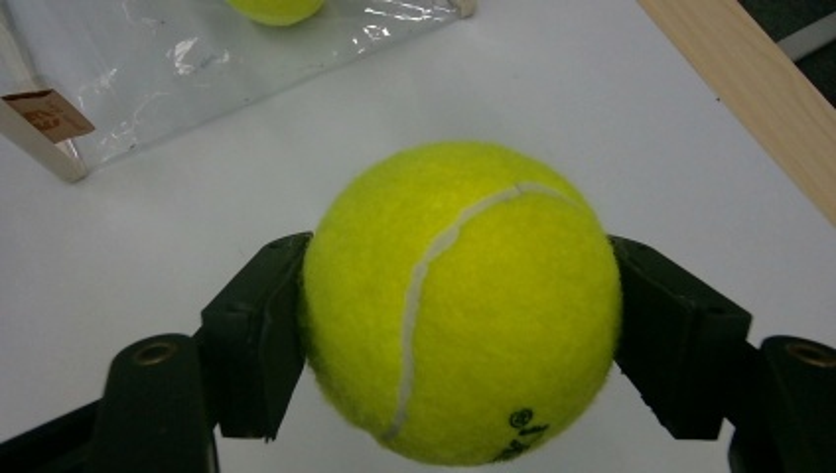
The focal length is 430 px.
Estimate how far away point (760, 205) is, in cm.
25.6
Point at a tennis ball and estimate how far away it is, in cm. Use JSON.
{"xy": [460, 316], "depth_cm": 5.4}
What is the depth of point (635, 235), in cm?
24.3
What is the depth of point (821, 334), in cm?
23.9
